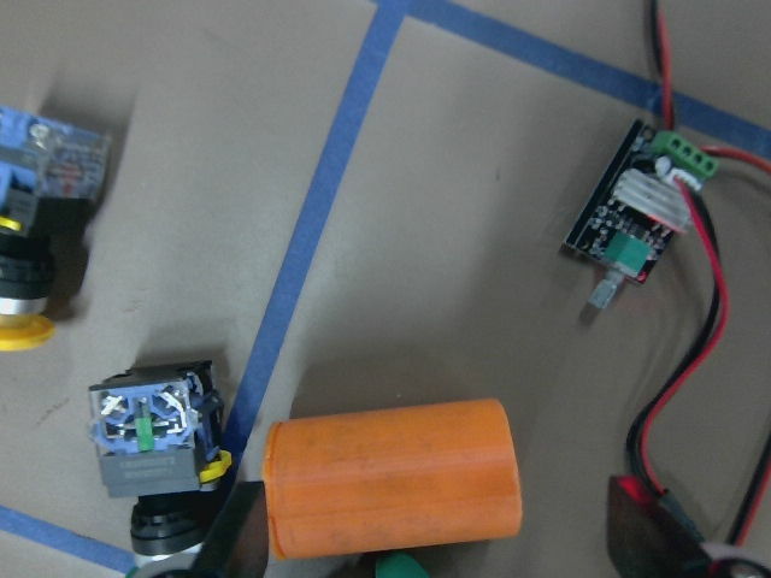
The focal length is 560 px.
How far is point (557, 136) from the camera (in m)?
0.20
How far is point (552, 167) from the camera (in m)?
0.20
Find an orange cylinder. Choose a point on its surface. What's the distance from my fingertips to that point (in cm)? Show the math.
Where the fingertips would meet: at (432, 491), depth ~ 16.0 cm
Orange cylinder: at (407, 476), depth ~ 17.5 cm
Forward = object depth - fingertip depth = 17.5 - 16.0 = 1.5 cm
Right of the fingertips ~ -0.6 cm
Down from the fingertips ~ 0.0 cm
Distance = sqrt(forward**2 + right**2 + down**2) = sqrt(1.5**2 + (-0.6)**2 + 0.0**2) = 1.6 cm
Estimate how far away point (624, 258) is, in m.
0.19
